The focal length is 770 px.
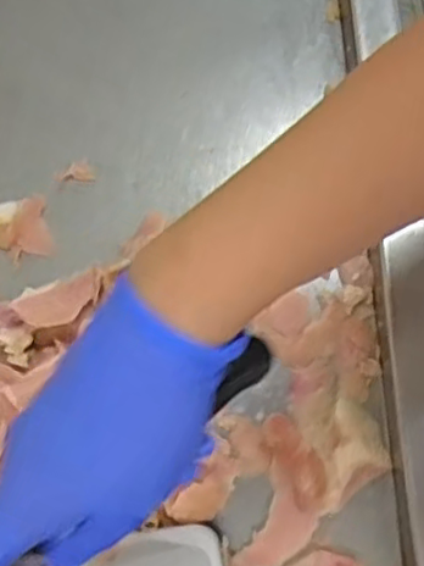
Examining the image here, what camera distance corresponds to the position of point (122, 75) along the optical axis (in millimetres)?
644

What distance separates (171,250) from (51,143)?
0.36 m

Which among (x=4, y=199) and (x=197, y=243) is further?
(x=4, y=199)

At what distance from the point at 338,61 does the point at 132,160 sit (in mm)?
185

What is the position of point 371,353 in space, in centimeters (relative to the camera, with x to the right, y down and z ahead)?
(11.1, 4.8, 54.7)

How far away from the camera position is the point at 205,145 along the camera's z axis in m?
0.61

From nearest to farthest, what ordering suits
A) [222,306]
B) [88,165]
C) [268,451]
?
[222,306] < [268,451] < [88,165]

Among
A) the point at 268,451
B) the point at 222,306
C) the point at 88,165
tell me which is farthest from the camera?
the point at 88,165

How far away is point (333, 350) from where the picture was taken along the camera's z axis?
0.55 meters

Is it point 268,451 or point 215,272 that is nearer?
point 215,272

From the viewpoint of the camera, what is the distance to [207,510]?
0.53 meters

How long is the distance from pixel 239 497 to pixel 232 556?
37 mm

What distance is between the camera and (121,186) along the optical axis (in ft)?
1.98

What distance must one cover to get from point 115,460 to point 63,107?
41.6cm

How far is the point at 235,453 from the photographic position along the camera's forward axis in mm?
549

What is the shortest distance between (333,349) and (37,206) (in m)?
0.25

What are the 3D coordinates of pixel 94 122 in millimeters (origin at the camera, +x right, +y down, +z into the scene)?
(-98, -134, 634)

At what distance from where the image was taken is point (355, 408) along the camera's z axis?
542mm

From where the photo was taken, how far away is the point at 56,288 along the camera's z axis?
0.57m

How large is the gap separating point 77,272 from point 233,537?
21.6 centimetres

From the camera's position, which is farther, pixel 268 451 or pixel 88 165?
pixel 88 165

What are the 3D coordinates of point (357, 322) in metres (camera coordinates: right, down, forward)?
(0.104, 0.028, 0.554)

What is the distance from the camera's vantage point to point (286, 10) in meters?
0.63
